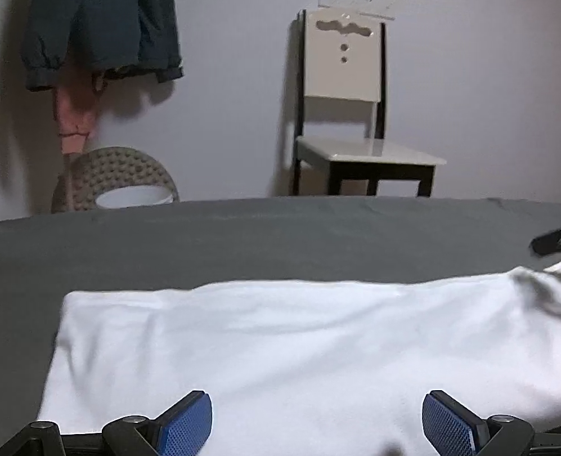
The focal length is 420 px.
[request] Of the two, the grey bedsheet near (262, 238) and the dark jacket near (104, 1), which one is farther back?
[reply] The dark jacket is further away.
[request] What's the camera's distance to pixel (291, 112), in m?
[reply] Estimated at 1.592 m.
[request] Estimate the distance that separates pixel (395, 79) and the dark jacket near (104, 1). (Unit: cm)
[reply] It comes to 113.8 cm.
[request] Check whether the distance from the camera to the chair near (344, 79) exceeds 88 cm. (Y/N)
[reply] Y
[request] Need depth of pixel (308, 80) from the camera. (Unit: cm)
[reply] It's roughly 147.7 cm from the lens.
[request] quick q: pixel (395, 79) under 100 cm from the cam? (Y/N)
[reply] N
